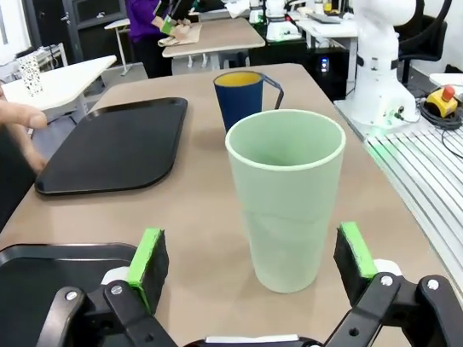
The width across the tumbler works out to 0.07 metres.
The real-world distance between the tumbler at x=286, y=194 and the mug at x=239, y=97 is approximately 0.27 metres.
